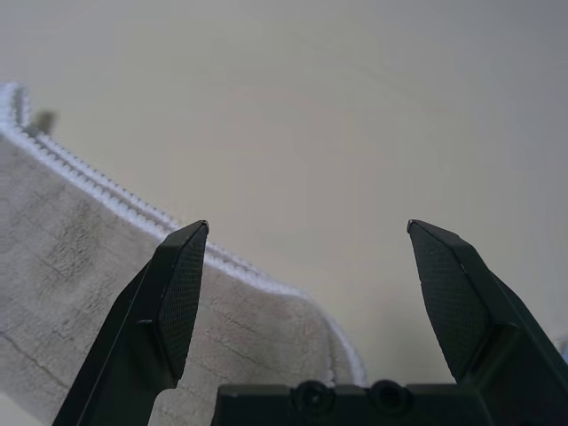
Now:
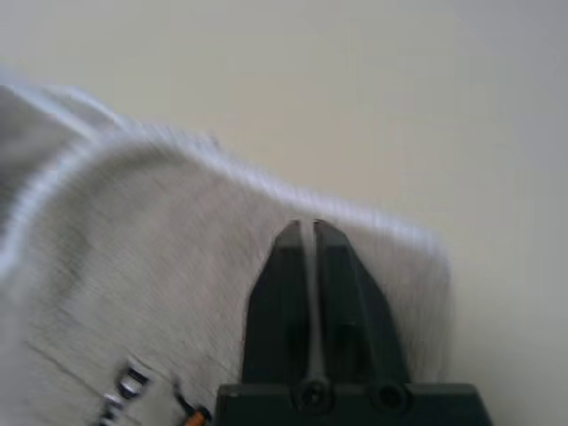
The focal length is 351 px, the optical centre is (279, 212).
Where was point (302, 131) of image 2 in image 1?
[188, 135]
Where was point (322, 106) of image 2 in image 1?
[206, 117]
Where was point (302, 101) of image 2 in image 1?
[191, 113]
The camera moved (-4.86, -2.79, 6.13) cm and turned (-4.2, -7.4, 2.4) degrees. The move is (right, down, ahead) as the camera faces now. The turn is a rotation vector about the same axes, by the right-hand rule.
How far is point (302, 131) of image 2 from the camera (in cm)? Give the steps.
Same point in image 1: (188, 135)
Lens distortion: small
Without the rotation = (188, 135) rotated by (4.2, 7.4, -2.4) degrees = (230, 113)
Parallax in x = 230 - 302 = -72 px
Pixels from centre = 230 - 279 = -49 px
Depth = (focal length * move right - pixels from centre * move ahead) / parallax = (351 * (-4.86) - (-49) * 6.13) / (-72) = (-1705.86 - (-300.37)) / (-72) = -1405.49 / (-72) = 19.5 cm
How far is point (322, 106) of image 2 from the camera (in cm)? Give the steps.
Same point in image 1: (206, 117)
Lens distortion: small
Without the rotation = (206, 117) rotated by (4.2, 7.4, -2.4) degrees = (247, 93)
Parallax in x = 247 - 322 = -75 px
Pixels from centre = 247 - 279 = -32 px
Depth = (focal length * move right - pixels from centre * move ahead) / parallax = (351 * (-4.86) - (-32) * 6.13) / (-75) = (-1705.86 - (-196.16)) / (-75) = -1509.7 / (-75) = 20.1 cm
